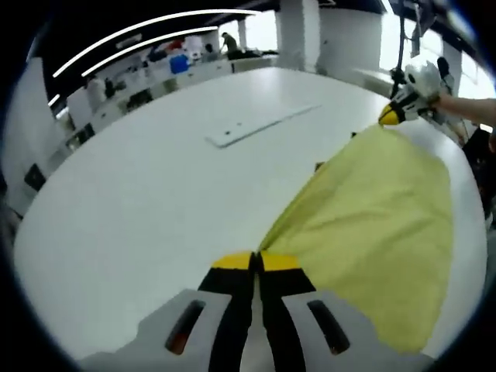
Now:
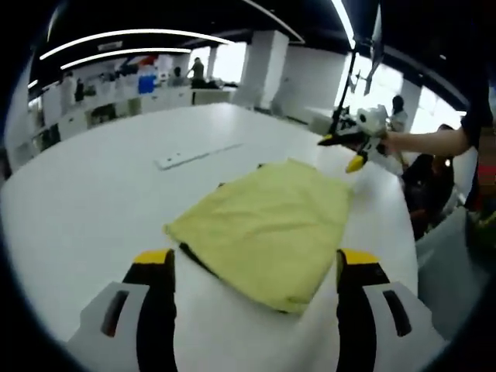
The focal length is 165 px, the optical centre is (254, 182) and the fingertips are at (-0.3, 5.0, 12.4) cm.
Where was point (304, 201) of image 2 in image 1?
[412, 186]
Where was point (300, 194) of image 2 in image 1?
[406, 177]
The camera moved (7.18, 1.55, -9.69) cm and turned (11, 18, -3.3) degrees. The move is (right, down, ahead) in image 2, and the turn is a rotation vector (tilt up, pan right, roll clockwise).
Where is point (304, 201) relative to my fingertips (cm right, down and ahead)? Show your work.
Same point in image 1: (412, 186)
Lens distortion: too large to triangulate
Depth by eye ≈ 30.6 cm
Right of the camera ≈ 9.6 cm
Down from the camera ≈ 3.6 cm
From the fingertips = (right, down, depth) − fingertips = (9.6, 3.6, 30.6) − (-0.3, 5.0, 12.4) = (9.9, -1.4, 18.2) cm
Between the fingers? no
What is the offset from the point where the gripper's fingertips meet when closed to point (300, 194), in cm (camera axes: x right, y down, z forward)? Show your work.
Same point in image 1: (406, 177)
Lens distortion: too large to triangulate
Depth by eye ≈ 31.9 cm
Right of the camera ≈ 9.1 cm
Down from the camera ≈ 2.5 cm
From the fingertips = (right, down, depth) − fingertips = (9.1, 2.5, 31.9) − (-0.3, 5.0, 12.4) = (9.4, -2.5, 19.5) cm
Between the fingers? no
